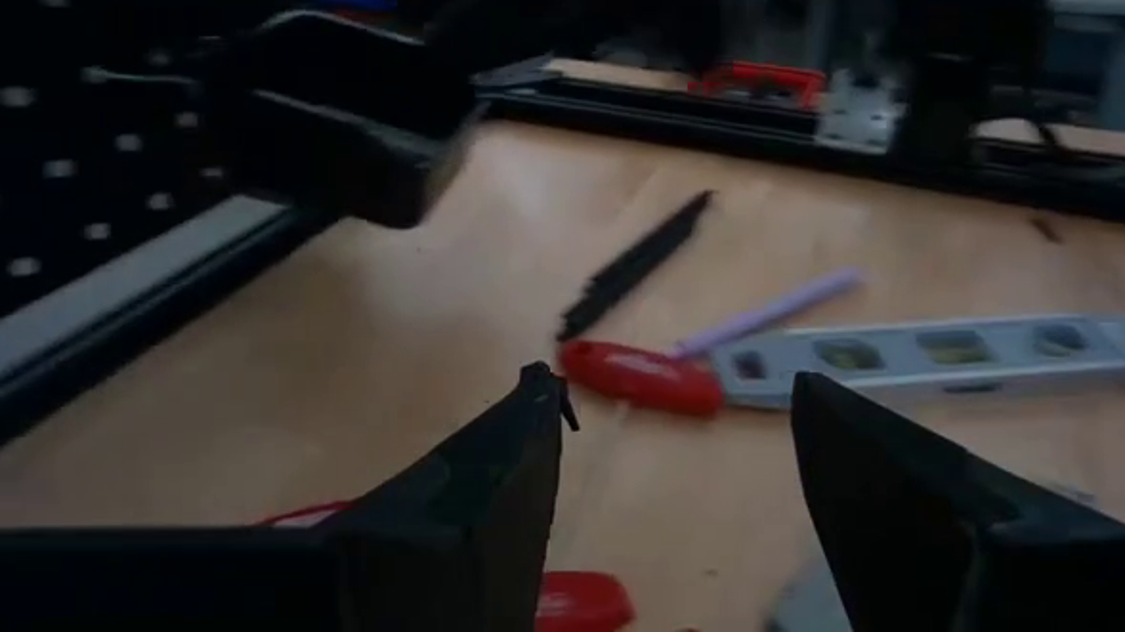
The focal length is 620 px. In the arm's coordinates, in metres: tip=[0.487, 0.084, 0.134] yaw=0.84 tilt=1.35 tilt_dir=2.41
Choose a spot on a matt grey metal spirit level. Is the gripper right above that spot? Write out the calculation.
Matt grey metal spirit level: pixel (1051, 354)
Spot straight below the gripper: below the image
Error right in the image ~ 0.199 m
Error up in the image ~ 0.149 m
Image right, in the arm's axes = (cos(yaw), sin(yaw)) = (cos(0.84), sin(0.84)) = (0.667, 0.745)
Image up, in the arm's axes = (-sin(yaw), cos(yaw)) = (-0.745, 0.667)
Move = error right * image right + error up * image up = 0.199 * (0.667, 0.745) + 0.149 * (-0.745, 0.667) = (0.022, 0.248) m
New position = tip + move = (0.487, 0.084) + (0.022, 0.248) = (0.509, 0.332) m
Length of the move = sqrt(0.022**2 + 0.248**2) = 0.249 m
Lined up (within 0.02 m)? 0.249 >= 0.02, so no
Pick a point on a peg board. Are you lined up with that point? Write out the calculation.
Peg board: pixel (111, 172)
Spot straight below the gripper: below the image
Error right in the image ~ -0.254 m
Error up in the image ~ 0.197 m
Image right, in the arm's axes = (cos(yaw), sin(yaw)) = (cos(0.84), sin(0.84)) = (0.667, 0.745)
Image up, in the arm's axes = (-sin(yaw), cos(yaw)) = (-0.745, 0.667)
Move = error right * image right + error up * image up = -0.254 * (0.667, 0.745) + 0.197 * (-0.745, 0.667) = (-0.316, -0.058) m
New position = tip + move = (0.487, 0.084) + (-0.316, -0.058) = (0.171, 0.026) m
Length of the move = sqrt((-0.316)**2 + (-0.058)**2) = 0.321 m
Lined up (within 0.02 m)? 0.321 >= 0.02, so no
